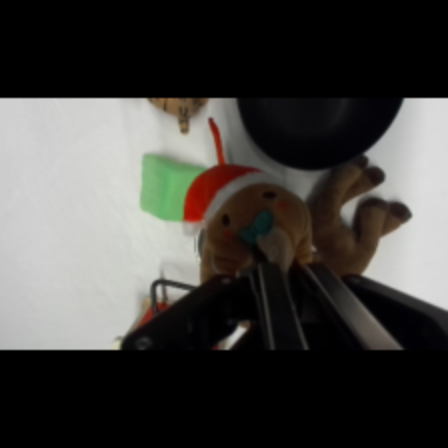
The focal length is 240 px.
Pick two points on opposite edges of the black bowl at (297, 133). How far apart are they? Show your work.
True size ≈ 14.8 cm
Opposite edges: (249, 134), (385, 134)
Apparent size = 385 - 249 = 136 px
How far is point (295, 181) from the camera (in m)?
0.343
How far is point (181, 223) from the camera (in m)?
0.373
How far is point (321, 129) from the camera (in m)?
0.314
